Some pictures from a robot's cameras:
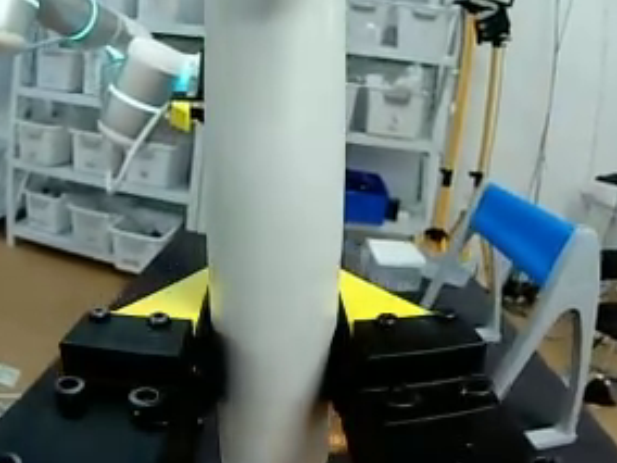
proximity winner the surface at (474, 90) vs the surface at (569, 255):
the surface at (569, 255)
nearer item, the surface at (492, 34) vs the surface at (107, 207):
the surface at (492, 34)
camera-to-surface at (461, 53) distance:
6.3ft
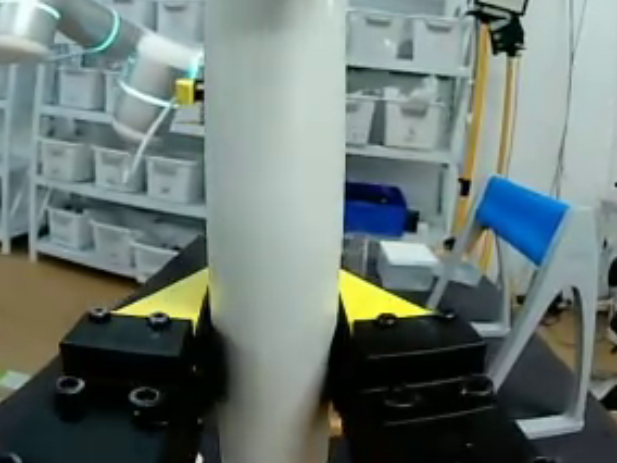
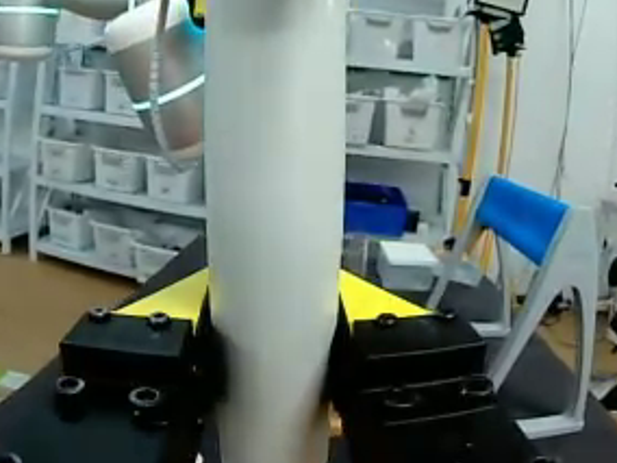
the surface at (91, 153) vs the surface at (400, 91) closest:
the surface at (400, 91)
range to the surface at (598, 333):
7.6ft
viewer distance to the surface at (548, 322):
8.3ft
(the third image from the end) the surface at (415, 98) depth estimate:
6.6ft
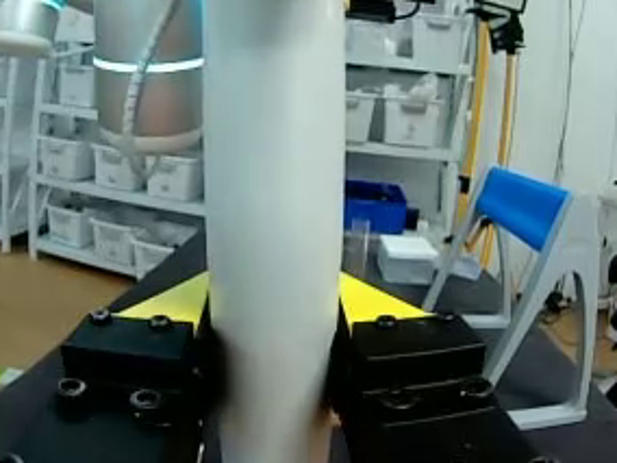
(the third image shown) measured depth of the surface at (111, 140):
8.9ft
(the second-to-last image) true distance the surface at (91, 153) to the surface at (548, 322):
9.5ft
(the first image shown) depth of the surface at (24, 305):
6.1ft
